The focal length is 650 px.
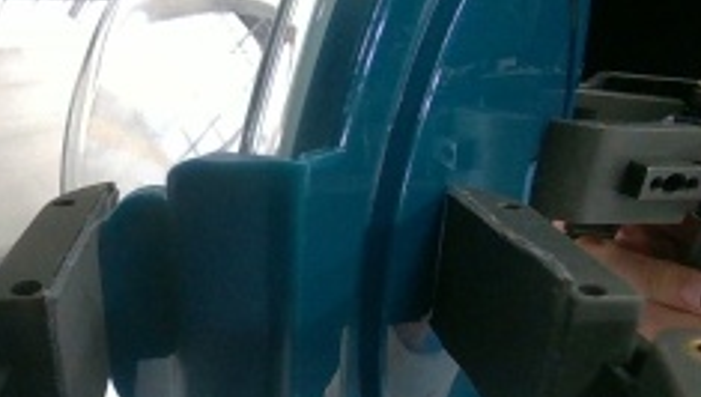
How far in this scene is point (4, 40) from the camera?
1.288 ft

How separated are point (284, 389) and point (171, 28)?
0.095 m

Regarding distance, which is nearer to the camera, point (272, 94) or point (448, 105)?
point (272, 94)

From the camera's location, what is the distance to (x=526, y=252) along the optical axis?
0.094m

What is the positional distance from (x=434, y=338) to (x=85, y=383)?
0.251 feet

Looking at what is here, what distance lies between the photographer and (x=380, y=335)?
0.105 metres

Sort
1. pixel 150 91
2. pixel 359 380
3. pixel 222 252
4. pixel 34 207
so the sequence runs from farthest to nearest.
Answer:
pixel 34 207 → pixel 150 91 → pixel 359 380 → pixel 222 252

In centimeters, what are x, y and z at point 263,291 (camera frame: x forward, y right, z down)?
(8.6, -1.2, 1.2)

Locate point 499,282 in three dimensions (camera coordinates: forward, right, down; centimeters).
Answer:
(10.0, 2.1, 1.3)

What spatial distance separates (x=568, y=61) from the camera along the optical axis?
18.8 cm

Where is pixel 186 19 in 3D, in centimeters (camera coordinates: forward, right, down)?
(14.6, -3.7, -4.1)

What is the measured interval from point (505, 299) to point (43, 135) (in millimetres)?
347

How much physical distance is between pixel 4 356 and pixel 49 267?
12mm

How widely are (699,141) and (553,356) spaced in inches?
4.54

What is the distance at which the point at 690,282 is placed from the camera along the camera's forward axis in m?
0.236

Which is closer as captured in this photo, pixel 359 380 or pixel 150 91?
pixel 359 380

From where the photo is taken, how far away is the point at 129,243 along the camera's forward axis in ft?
0.308

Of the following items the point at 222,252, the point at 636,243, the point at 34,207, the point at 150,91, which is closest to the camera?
the point at 222,252

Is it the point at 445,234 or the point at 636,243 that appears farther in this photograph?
the point at 636,243

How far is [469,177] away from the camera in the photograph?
140 mm

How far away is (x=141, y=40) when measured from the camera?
0.510 ft

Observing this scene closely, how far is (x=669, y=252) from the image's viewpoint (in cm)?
25.3
